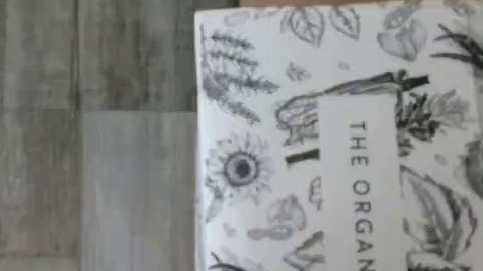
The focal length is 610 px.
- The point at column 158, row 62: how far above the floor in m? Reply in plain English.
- It's 0.000 m up.
